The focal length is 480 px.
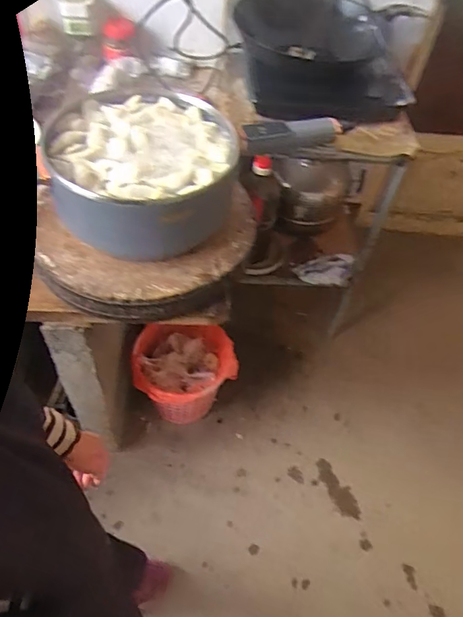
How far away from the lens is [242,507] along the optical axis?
1190 mm

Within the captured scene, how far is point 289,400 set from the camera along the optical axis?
1.36 meters

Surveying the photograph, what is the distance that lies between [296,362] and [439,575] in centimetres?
62.8

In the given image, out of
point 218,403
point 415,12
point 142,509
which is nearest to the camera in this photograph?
point 415,12

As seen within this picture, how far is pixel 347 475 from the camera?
1.27 meters

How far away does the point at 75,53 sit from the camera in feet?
3.28

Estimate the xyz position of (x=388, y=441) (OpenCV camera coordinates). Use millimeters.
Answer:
(435, 369, 1338)

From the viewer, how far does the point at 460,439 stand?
1367 millimetres

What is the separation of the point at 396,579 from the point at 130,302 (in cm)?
95.9

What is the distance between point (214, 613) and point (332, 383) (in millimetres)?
663

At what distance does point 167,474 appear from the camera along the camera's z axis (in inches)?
47.70

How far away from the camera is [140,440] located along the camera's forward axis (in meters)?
1.24

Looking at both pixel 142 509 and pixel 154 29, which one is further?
pixel 142 509

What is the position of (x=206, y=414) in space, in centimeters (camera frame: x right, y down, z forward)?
(-6.7, 28.8, 130.4)

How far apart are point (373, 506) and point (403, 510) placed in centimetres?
7.8

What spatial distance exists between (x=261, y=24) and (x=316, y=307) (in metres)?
0.81

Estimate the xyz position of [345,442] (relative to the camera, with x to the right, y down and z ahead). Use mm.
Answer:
(313, 369, 1323)

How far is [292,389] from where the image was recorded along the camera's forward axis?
4.521ft

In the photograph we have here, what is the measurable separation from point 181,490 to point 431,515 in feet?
2.09

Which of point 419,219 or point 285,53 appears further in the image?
point 419,219

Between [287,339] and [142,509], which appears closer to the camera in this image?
[142,509]

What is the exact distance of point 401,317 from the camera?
5.144ft

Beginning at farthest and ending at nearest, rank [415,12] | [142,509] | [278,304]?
[278,304] > [142,509] > [415,12]
